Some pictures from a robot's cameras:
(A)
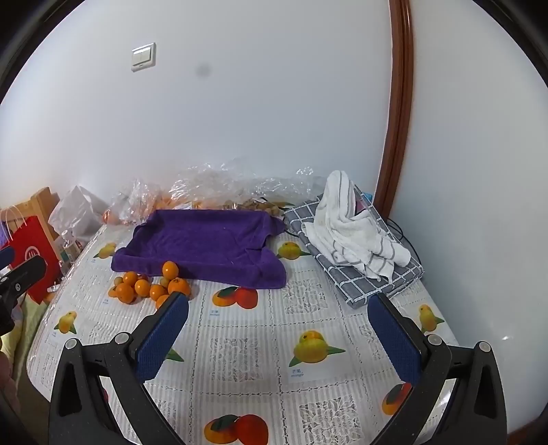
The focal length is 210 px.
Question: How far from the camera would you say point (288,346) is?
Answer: 28.9 cm

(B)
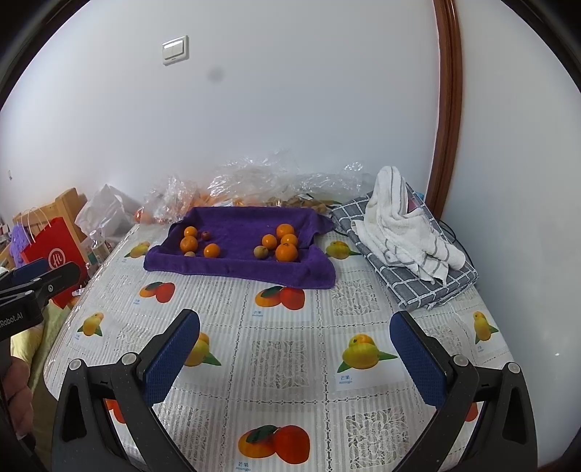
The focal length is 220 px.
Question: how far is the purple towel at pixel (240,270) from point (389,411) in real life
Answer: 33.1 cm

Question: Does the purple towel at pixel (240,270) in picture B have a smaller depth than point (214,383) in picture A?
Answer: nope

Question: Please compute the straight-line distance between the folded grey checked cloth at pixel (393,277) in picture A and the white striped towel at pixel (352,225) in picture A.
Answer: 13.8 cm

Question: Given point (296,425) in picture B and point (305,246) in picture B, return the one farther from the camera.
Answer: point (305,246) in picture B

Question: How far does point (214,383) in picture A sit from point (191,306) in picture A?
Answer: 15.2 cm

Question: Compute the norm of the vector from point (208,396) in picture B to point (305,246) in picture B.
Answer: 32.6 cm

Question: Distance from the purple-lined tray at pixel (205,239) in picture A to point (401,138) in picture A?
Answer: 64.7 cm

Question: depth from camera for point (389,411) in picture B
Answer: 20.3 cm

